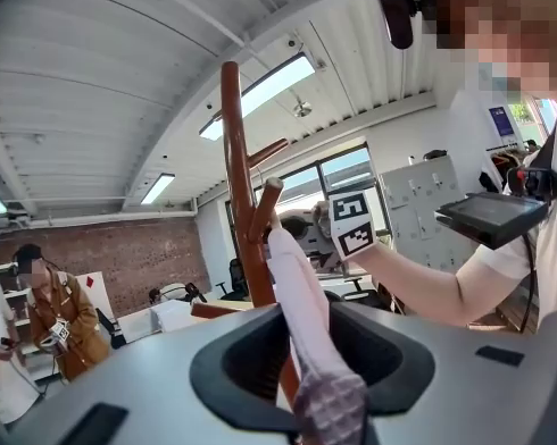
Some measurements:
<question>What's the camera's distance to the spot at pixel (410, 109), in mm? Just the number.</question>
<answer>1760</answer>
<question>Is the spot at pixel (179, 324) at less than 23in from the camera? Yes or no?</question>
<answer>No.</answer>
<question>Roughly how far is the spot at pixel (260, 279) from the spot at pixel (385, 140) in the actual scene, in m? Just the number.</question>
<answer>2.877</answer>
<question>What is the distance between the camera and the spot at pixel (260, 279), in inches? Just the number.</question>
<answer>8.2</answer>
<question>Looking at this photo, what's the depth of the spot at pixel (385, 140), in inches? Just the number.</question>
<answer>84.7</answer>
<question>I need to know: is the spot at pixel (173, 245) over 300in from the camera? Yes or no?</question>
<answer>No.</answer>
